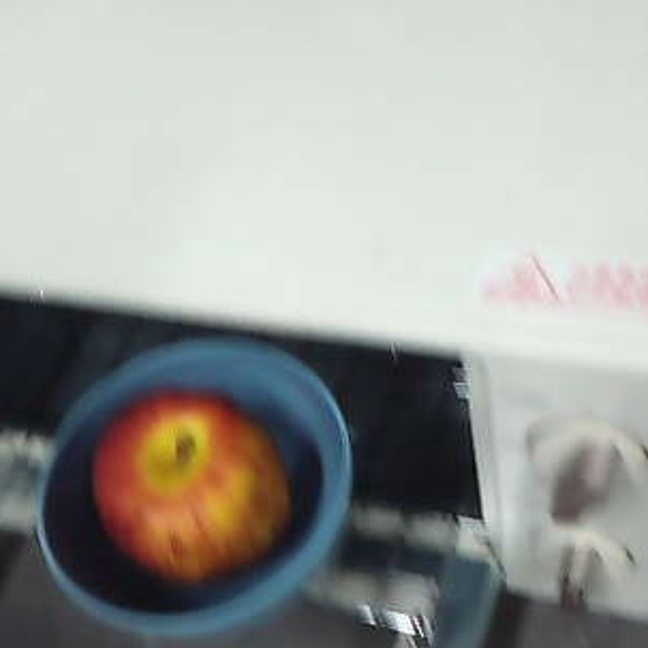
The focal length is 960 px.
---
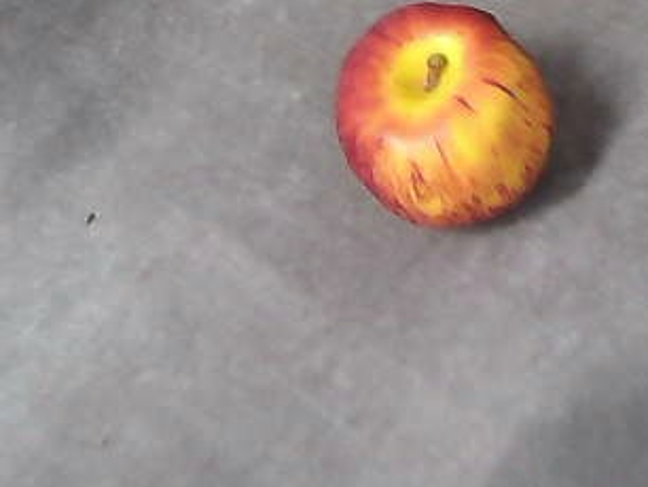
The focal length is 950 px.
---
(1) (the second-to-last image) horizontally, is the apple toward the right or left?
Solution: Left.
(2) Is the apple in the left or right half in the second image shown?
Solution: Right.
